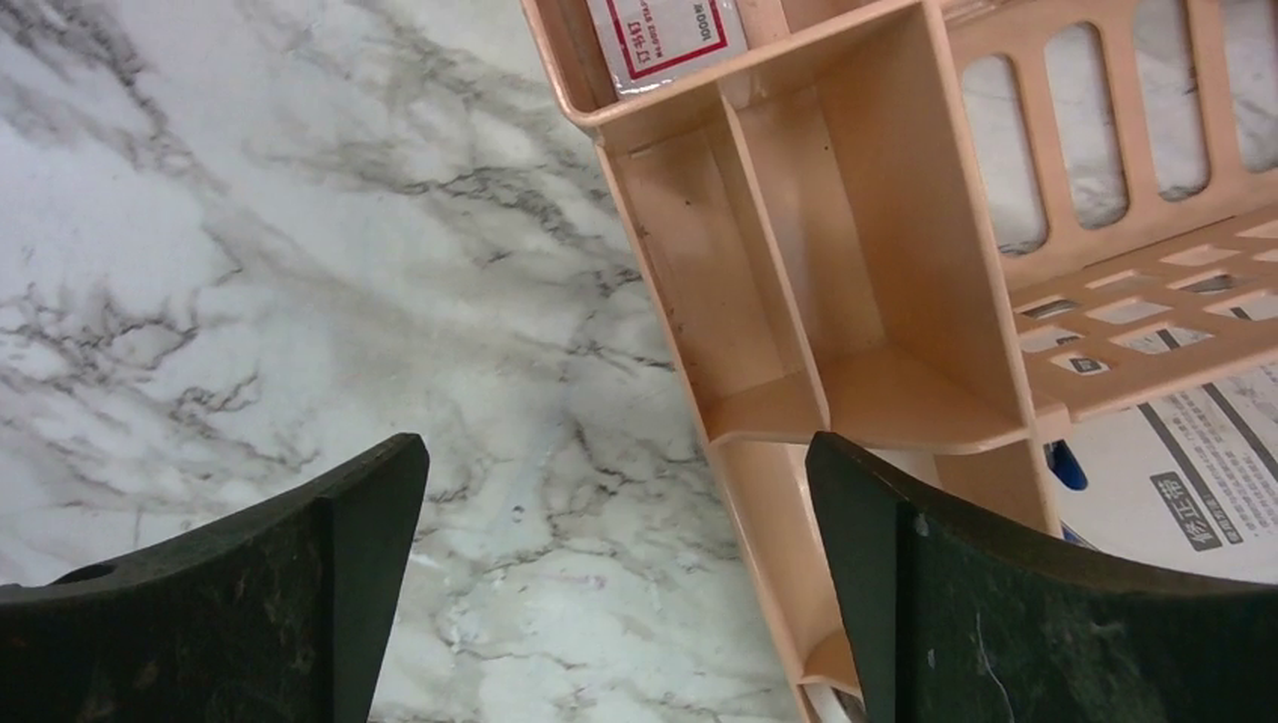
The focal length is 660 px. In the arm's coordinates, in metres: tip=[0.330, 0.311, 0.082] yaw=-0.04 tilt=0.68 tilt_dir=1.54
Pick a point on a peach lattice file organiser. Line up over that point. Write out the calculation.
Peach lattice file organiser: at (849, 312)
Where the gripper would land: (630, 384)
Error right in the picture ≈ 0.068 m
Error up in the picture ≈ 0.024 m
Picture right, in the arm's axes = (cos(yaw), sin(yaw)) = (cos(-0.04), sin(-0.04)) = (0.999, -0.040)
Picture up, in the arm's axes = (-sin(yaw), cos(yaw)) = (0.040, 0.999)
Move = error right · picture right + error up · picture up = 0.068 · (0.999, -0.040) + 0.024 · (0.040, 0.999) = (0.069, 0.021) m
Goal = tip + move = (0.330, 0.311) + (0.069, 0.021) = (0.399, 0.332) m
Length of the move = √(0.069² + 0.021²) = 0.072 m
Lined up to begin with (within 0.02 m)? 0.072 ≥ 0.02, so no
